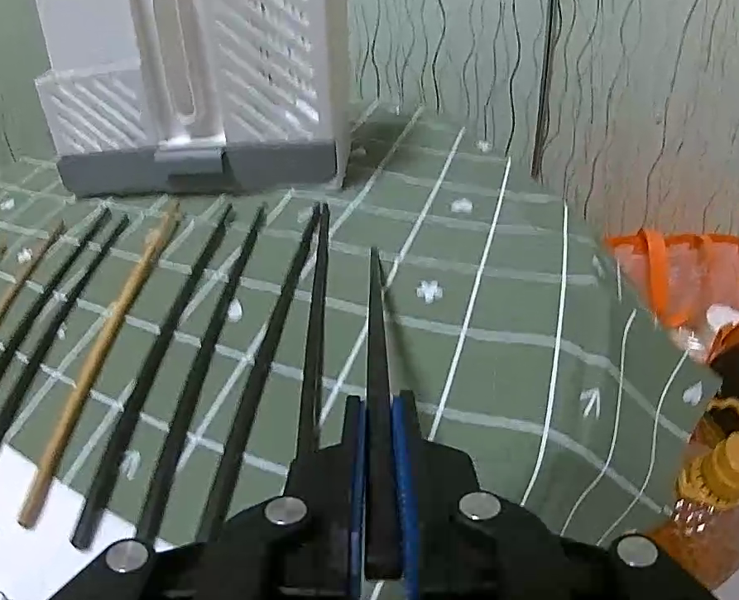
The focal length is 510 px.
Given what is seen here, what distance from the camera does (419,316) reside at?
265 millimetres

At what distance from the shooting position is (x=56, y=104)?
1.051 feet

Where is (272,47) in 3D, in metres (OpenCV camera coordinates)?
(-0.062, -0.160, 0.291)

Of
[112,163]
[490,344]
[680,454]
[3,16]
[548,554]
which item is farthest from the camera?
[3,16]

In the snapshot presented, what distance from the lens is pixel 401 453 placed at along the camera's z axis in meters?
0.101

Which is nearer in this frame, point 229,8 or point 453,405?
point 453,405

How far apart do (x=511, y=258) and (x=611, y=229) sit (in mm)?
540

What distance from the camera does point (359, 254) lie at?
0.307m

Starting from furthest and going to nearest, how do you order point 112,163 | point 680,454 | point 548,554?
point 112,163 > point 680,454 > point 548,554

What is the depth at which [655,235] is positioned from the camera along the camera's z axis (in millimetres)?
576

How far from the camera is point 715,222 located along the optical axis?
0.661 m

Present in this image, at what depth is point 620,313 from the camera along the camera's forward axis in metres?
0.262

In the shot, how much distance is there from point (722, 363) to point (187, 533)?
22.28 inches

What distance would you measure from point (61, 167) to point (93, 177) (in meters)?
0.033

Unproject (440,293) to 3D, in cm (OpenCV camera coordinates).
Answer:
(3.9, -0.4, 27.8)

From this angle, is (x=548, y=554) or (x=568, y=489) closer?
(x=548, y=554)

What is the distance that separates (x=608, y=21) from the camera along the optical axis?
1.791 feet

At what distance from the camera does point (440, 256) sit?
0.303 metres

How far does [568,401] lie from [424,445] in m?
0.145

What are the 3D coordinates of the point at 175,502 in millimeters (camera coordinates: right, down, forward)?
(-80, 84, 188)

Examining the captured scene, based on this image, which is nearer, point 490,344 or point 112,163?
point 490,344

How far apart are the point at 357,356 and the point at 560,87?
57.2 cm

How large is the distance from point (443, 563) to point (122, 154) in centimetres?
37.3
